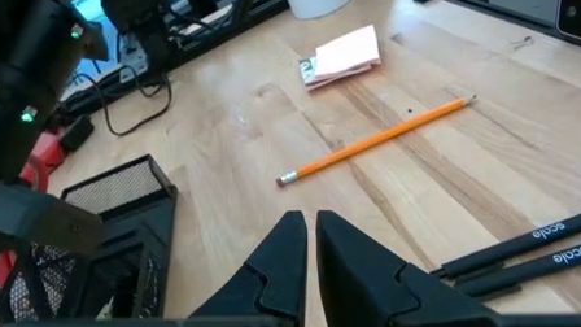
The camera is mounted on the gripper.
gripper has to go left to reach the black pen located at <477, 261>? no
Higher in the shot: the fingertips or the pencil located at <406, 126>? the pencil located at <406, 126>
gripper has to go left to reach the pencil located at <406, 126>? no
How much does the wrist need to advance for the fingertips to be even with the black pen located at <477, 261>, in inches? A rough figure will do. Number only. 5
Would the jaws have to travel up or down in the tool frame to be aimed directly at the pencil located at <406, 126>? down
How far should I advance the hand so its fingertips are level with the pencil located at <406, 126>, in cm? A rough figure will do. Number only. 26
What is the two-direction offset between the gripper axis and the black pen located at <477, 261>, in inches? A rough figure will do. right by 5; down by 4
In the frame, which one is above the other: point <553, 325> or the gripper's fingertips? the gripper's fingertips
